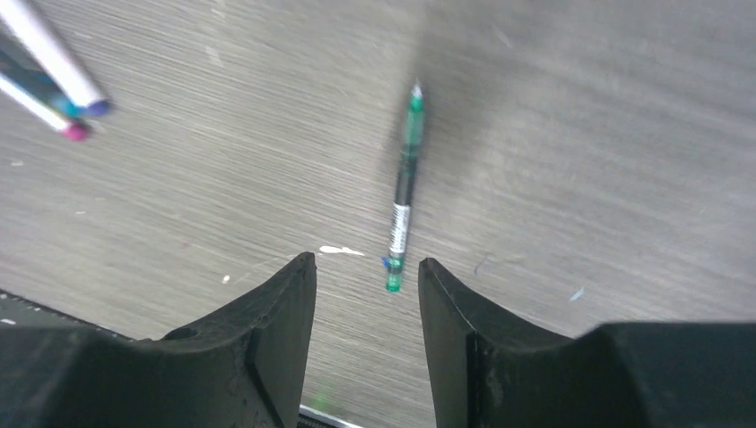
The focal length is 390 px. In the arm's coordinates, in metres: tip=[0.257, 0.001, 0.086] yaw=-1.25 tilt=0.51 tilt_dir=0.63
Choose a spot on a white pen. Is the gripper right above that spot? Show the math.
White pen: pixel (22, 18)
Where the gripper would land: (390, 198)
Error right in the picture: about -0.199 m
Error up in the picture: about 0.096 m
Picture right, in the arm's axes = (cos(yaw), sin(yaw)) = (cos(-1.25), sin(-1.25)) = (0.315, -0.949)
Picture up, in the arm's axes = (-sin(yaw), cos(yaw)) = (0.949, 0.315)
Move = error right * picture right + error up * picture up = -0.199 * (0.315, -0.949) + 0.096 * (0.949, 0.315) = (0.028, 0.219) m
Goal = tip + move = (0.257, 0.001) + (0.028, 0.219) = (0.285, 0.220) m
Distance to move = sqrt(0.028^2 + 0.219^2) = 0.221 m
Lined up (within 0.02 m)? 0.221 >= 0.02, so no
